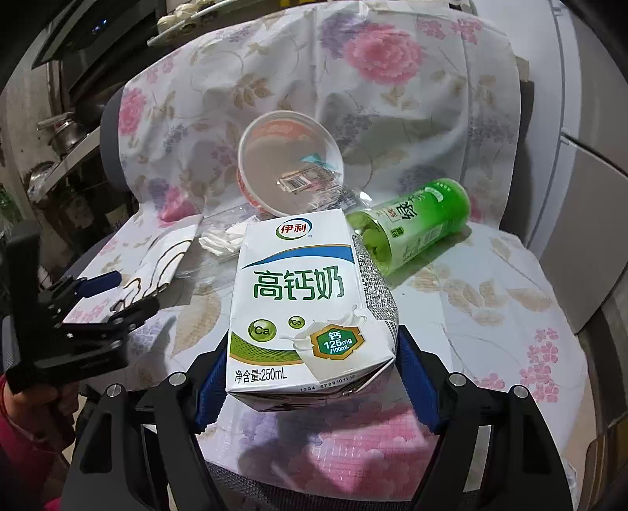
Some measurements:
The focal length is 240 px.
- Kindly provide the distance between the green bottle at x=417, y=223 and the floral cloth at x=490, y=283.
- Looks like 10.0 cm.
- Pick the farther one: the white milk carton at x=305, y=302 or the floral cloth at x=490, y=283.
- The floral cloth, by depth.
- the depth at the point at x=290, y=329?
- Roughly 9.8 cm.
